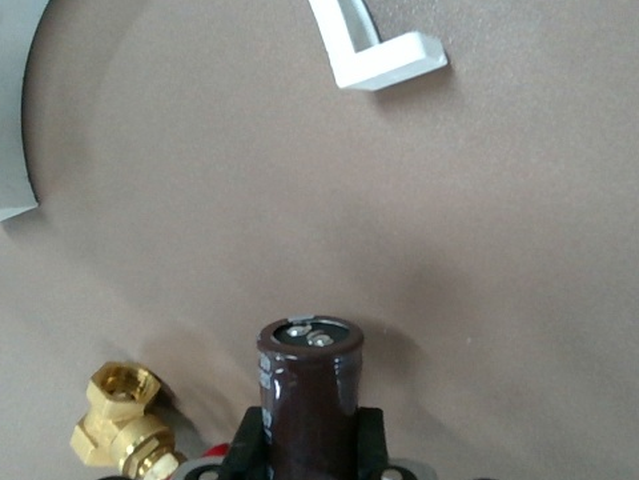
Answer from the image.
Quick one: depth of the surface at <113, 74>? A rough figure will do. 20 centimetres.
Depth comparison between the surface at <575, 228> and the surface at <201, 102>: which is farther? The surface at <201, 102>.
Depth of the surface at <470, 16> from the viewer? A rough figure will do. 15 centimetres.
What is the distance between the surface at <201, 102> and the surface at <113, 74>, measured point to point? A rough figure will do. 4 centimetres.
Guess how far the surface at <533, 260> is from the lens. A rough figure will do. 15 centimetres.
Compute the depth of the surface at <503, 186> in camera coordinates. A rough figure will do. 15 centimetres.
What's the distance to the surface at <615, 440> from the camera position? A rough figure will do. 15 centimetres.
